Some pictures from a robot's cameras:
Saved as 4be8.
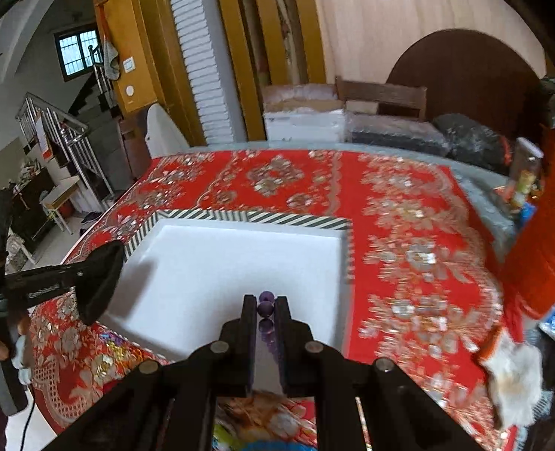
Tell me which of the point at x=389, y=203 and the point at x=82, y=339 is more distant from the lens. the point at x=389, y=203
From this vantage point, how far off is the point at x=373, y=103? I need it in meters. 0.970 meters
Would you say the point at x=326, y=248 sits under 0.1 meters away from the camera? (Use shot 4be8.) no
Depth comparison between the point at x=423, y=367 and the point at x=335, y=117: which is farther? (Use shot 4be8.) the point at x=335, y=117
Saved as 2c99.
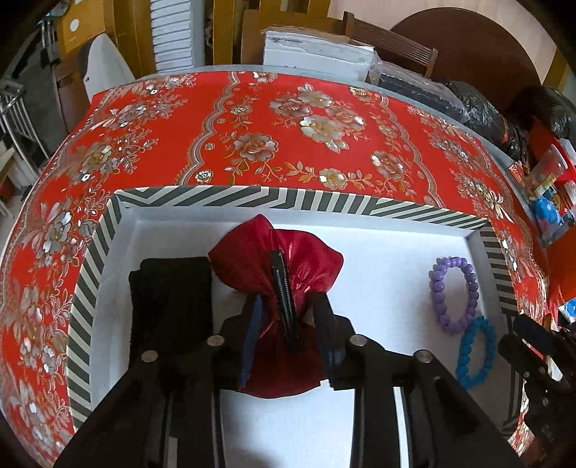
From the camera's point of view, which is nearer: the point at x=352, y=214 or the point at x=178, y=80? the point at x=352, y=214
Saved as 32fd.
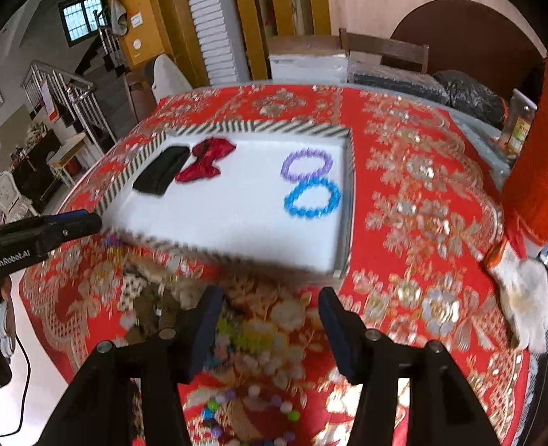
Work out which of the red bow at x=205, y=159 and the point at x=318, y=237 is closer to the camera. the point at x=318, y=237
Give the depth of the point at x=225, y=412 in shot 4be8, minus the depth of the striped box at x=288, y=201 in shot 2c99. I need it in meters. 0.023 meters
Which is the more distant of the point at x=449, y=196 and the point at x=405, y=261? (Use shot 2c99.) the point at x=449, y=196
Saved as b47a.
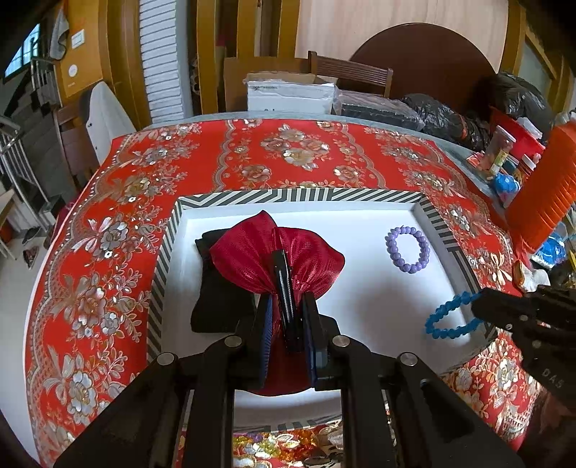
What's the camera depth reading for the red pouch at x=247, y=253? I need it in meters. 0.126 meters
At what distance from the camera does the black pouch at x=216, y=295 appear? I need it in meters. 0.170 meters
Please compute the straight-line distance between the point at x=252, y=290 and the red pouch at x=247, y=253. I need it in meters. 0.021 meters
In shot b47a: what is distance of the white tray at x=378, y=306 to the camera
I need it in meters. 0.203 meters
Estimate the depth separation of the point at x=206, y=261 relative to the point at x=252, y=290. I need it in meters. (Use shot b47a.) 0.068 meters
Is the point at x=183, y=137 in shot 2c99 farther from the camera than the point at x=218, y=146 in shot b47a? no
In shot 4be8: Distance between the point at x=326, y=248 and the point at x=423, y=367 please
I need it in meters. 0.202 meters
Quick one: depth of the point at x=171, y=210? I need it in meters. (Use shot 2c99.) 0.137 meters
